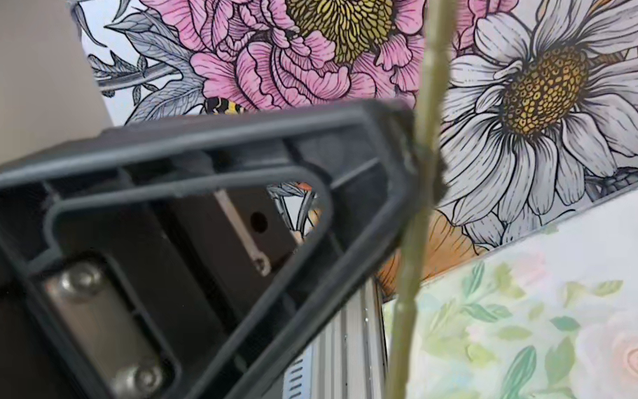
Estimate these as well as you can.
the spot at column 268, row 135 z distance from camera - 2.9 inches
the spot at column 287, row 34 z distance from camera - 18.3 inches
the spot at column 555, row 234 z distance from camera - 19.5 inches
the spot at column 145, row 95 z distance from camera - 19.9 inches
the spot at column 91, row 256 z distance from camera - 3.9 inches
the spot at column 486, row 115 z distance from camera - 19.5 inches
